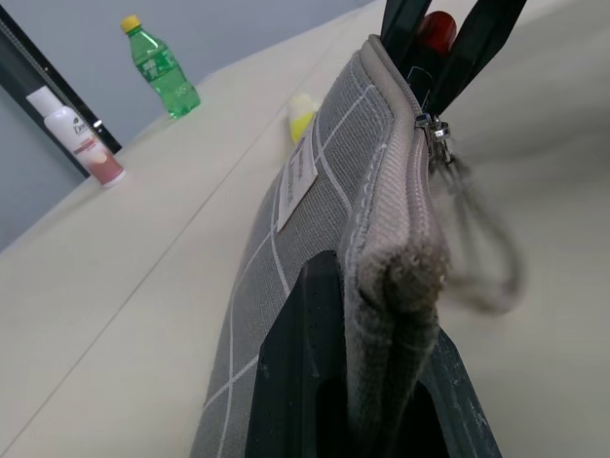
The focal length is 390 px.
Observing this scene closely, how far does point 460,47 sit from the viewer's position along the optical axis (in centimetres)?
12.7

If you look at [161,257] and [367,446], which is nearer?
[367,446]

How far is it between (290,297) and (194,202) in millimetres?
317

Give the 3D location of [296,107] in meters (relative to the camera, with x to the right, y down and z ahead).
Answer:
(-0.009, -0.125, 0.394)

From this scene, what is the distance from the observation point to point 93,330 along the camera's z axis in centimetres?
28.5

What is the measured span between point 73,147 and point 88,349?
36.6 cm

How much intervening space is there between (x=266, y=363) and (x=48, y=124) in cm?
57.0

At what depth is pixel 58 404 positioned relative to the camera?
0.781ft

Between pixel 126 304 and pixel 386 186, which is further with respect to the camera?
pixel 126 304

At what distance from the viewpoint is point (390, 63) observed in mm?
118

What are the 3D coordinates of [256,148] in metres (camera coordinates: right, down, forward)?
(-0.050, -0.084, 0.398)

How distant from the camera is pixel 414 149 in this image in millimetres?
81

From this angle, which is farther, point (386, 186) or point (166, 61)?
point (166, 61)

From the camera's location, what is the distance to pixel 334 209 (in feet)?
0.367

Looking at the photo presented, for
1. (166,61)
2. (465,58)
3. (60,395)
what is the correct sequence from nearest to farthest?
(465,58)
(60,395)
(166,61)

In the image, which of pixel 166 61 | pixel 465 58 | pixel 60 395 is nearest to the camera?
pixel 465 58

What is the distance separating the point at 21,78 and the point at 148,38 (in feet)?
0.983

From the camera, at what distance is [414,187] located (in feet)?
0.224

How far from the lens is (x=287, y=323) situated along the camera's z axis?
69 millimetres

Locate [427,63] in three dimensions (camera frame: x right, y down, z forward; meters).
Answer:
(0.042, -0.057, 0.131)

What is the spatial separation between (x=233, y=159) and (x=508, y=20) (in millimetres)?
319

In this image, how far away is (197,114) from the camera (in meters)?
0.657

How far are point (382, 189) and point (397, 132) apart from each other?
25 millimetres
